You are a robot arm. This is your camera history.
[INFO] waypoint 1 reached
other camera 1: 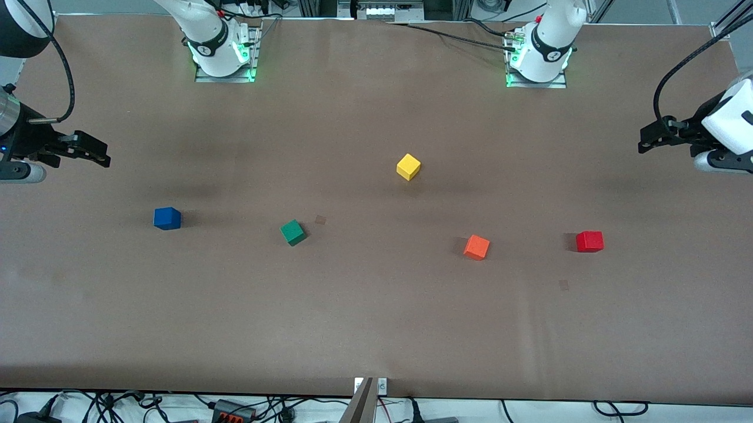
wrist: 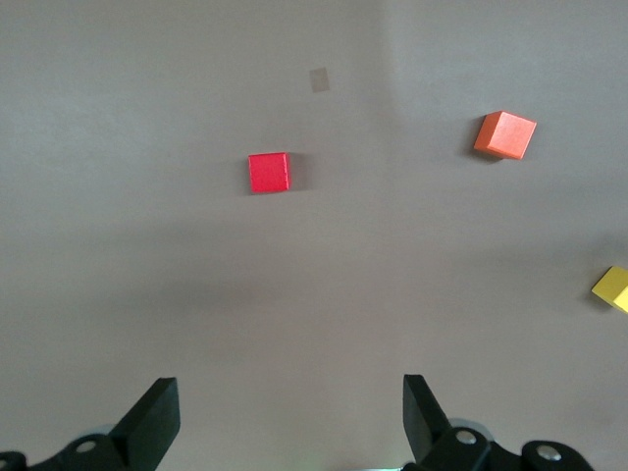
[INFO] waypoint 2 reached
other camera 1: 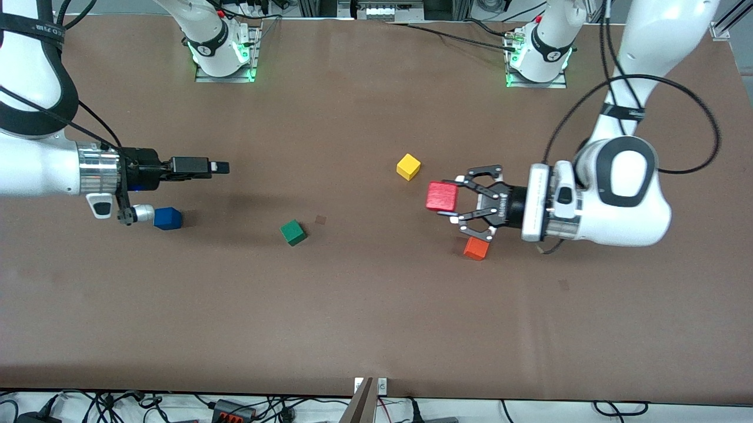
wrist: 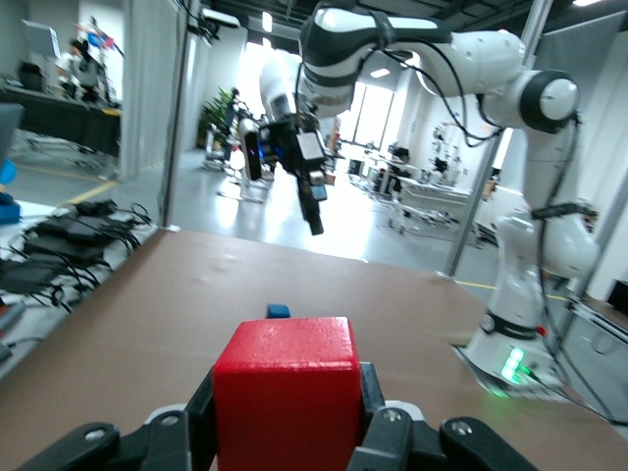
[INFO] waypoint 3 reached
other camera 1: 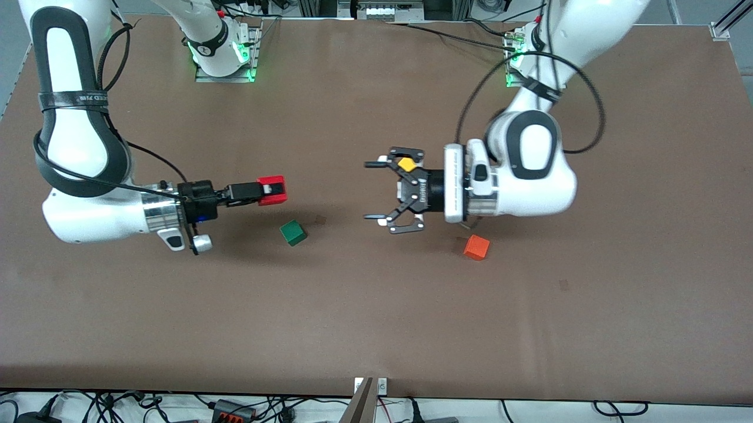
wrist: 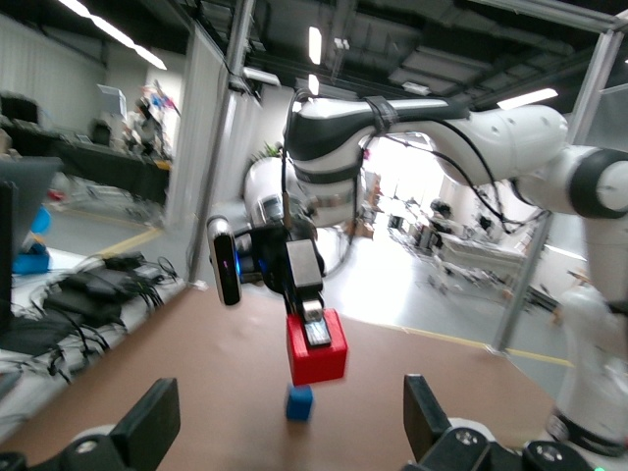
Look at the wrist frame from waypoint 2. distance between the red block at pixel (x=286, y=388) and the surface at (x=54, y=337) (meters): 0.792
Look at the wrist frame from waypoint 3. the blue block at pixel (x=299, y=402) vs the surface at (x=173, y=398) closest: surface at (x=173, y=398)
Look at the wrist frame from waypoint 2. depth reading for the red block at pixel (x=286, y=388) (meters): 0.125
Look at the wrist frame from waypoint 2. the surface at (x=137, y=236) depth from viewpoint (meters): 1.297
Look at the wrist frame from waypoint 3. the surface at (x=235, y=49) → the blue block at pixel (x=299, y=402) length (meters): 1.064
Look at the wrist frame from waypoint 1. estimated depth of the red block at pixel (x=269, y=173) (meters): 0.496
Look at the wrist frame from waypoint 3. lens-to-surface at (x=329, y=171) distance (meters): 0.527
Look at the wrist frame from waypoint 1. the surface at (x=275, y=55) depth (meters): 0.507
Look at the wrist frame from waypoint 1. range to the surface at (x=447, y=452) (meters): 0.098
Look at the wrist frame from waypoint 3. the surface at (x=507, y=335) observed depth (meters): 1.448
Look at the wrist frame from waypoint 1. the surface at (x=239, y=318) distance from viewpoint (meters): 0.594
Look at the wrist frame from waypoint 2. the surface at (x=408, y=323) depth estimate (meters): 1.122
